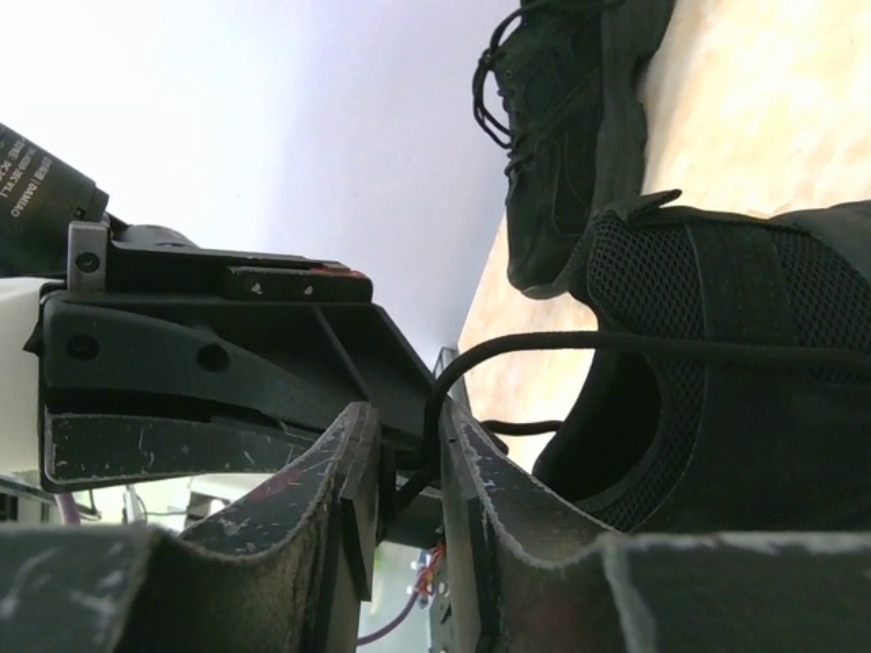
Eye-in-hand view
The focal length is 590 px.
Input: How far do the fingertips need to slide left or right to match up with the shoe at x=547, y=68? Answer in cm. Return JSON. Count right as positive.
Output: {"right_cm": 8.9}
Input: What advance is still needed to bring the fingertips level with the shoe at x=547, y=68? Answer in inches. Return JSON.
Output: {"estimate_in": 12.2}
